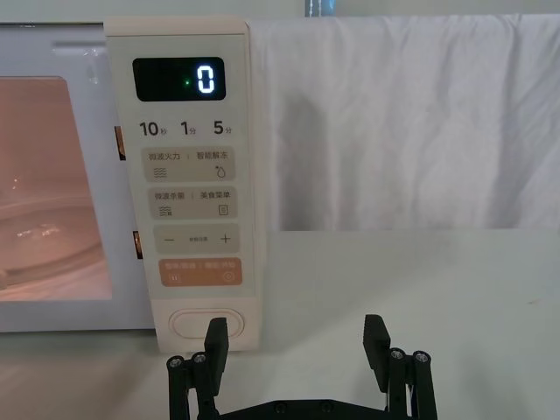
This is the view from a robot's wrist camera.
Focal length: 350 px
Prompt: i need the depth for the orange key at 199,274
1: 10.6 cm 2: 16.3 cm 3: 6.9 cm 4: 24.9 cm
Response: 4: 24.9 cm

Prompt: real length of the orange key at 199,274?
1: 4.1 cm 2: 2.8 cm 3: 5.9 cm 4: 8.6 cm
Response: 3: 5.9 cm

